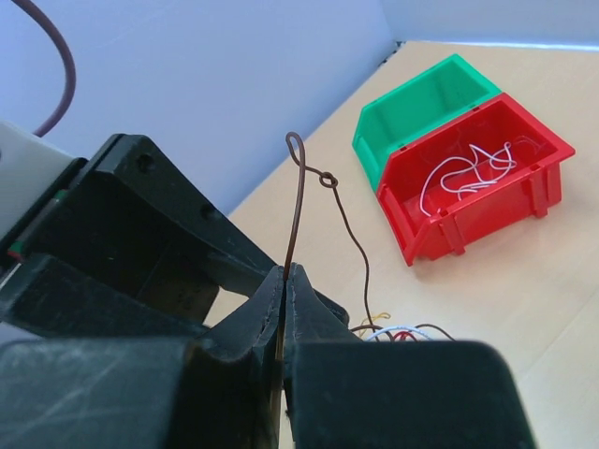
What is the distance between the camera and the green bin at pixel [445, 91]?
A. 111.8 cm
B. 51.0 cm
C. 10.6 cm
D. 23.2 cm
B. 51.0 cm
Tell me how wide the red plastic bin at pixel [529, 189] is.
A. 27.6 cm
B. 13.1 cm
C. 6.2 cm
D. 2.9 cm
B. 13.1 cm
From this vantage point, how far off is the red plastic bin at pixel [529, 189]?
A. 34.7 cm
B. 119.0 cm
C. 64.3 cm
A. 34.7 cm
